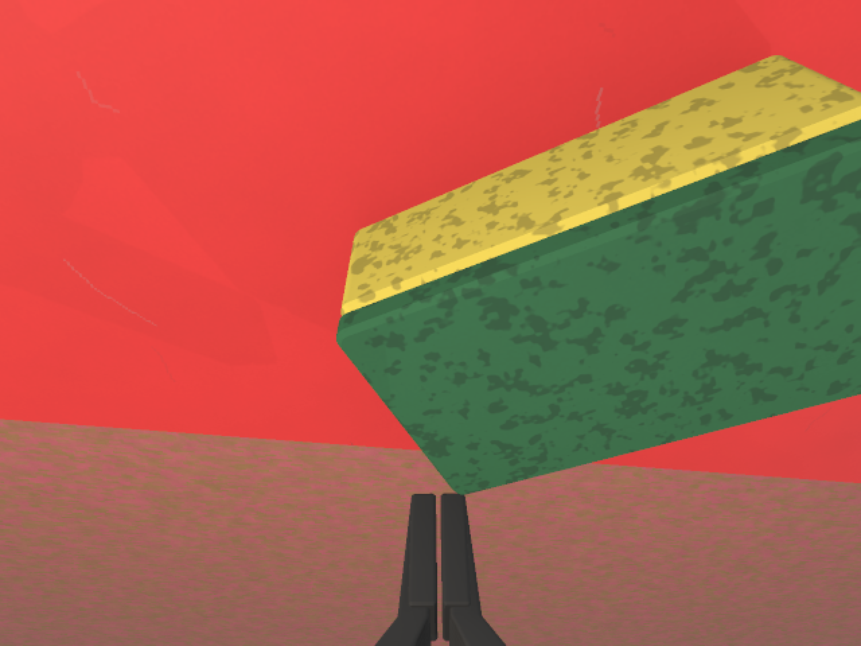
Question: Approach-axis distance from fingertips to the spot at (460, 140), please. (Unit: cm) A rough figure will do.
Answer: 3 cm.

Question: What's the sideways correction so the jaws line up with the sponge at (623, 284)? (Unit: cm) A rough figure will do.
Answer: Right: 3 cm.

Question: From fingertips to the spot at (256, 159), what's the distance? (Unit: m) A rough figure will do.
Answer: 0.09 m.

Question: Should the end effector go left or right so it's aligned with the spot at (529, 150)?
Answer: Right.

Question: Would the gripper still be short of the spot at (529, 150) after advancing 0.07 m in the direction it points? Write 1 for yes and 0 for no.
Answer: 0

